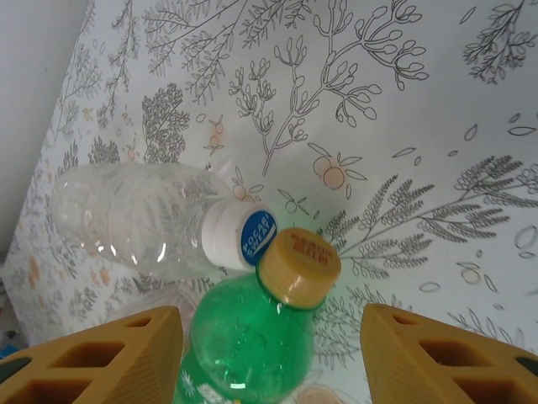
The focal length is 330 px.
<question>Test: the yellow cap at 298,265 width greater than 0.01 metres? Answer in JSON.</question>
<answer>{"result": true}</answer>
<question>Please estimate how far the green bottle at 244,345 lies from the yellow cap at 298,265. (Unit: m) Answer in JSON.</question>
<answer>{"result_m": 0.044}</answer>
